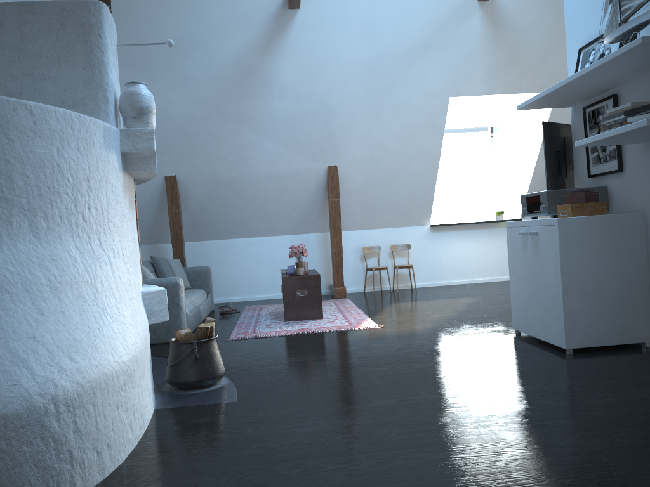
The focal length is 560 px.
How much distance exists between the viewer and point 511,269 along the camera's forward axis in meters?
4.57

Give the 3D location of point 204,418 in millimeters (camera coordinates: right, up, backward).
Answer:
(-630, -919, -2948)

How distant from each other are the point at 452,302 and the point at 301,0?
3907mm

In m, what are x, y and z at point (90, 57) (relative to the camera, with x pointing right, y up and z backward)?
(-1.30, 1.03, -3.11)

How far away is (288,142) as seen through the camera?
7499 millimetres

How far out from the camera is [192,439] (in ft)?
8.68

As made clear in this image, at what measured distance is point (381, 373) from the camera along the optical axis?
362cm

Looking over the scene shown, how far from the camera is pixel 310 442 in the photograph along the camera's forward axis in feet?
8.23

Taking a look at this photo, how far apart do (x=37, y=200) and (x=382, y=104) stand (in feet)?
17.9

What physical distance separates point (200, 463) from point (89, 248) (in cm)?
113

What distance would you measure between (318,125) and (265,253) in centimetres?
221

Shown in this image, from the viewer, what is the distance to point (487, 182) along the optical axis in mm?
24963

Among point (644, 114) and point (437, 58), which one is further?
point (437, 58)

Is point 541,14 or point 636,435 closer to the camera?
point 636,435

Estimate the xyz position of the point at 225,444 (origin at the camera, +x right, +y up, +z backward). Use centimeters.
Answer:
(-45, -91, -256)

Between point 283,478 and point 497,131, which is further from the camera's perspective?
point 497,131

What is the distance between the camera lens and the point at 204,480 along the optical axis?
2.18 meters

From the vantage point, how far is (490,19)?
6677 millimetres

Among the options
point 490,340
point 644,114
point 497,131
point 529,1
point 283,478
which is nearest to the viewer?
point 283,478

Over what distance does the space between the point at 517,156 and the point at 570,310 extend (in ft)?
18.0

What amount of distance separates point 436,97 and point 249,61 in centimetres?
243

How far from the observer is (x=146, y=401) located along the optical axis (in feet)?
9.62

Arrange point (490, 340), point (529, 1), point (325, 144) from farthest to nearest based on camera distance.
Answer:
point (325, 144)
point (529, 1)
point (490, 340)
